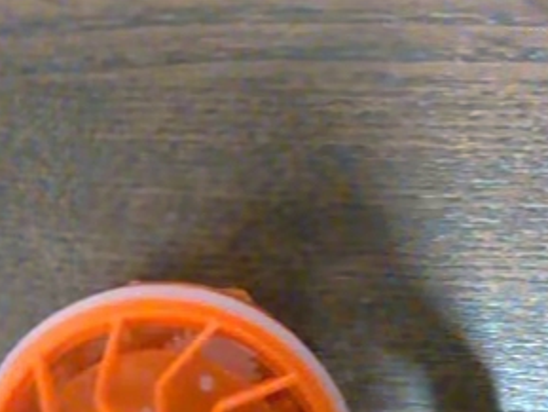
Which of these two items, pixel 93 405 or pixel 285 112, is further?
pixel 285 112

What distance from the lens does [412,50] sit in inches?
4.06

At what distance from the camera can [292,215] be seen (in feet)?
0.332

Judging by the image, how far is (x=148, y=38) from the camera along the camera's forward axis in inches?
3.98

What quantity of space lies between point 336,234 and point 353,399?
2.7 cm

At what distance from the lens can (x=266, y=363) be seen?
0.084 m

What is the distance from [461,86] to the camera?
0.103 metres

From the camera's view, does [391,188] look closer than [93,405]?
No

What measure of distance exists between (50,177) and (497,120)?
0.238 feet

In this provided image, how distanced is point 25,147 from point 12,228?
0.55 inches

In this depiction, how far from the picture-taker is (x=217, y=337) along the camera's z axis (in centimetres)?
8.4

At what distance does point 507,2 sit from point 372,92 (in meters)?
0.025

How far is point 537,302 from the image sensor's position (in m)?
0.103

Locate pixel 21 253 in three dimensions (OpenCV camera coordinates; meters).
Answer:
(-0.042, 0.008, 0.099)

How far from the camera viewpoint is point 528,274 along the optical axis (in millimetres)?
103

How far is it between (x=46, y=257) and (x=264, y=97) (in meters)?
0.045

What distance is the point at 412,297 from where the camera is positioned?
10.2 centimetres

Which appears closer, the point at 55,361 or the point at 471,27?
the point at 55,361

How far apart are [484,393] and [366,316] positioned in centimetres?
2.3

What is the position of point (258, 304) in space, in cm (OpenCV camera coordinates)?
(-0.3, 1.6, 10.0)

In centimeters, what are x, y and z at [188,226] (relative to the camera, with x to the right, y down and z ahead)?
(-1.4, 0.4, 10.0)
